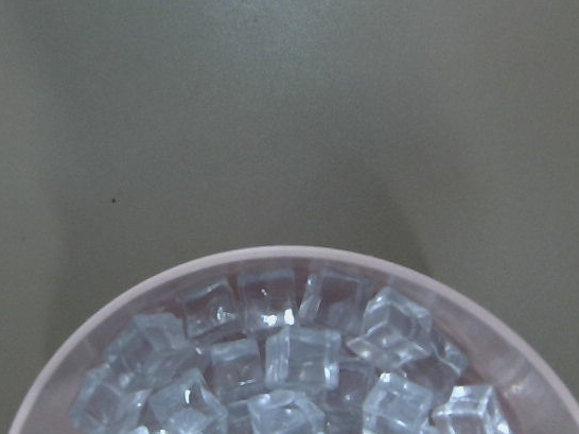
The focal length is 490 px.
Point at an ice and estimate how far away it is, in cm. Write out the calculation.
Location: (301, 356)
Edges: (266, 357), (337, 362)
Size in the image = √((337 - 266)² + (362 - 357)²) = 71 px
True size ≈ 2.7 cm
Depth = focal length × true size / size in the image = 490 × 2.7 / 71 = 18.6 cm
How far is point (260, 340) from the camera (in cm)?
19.0
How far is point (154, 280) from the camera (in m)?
0.190
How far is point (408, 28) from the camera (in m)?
0.247
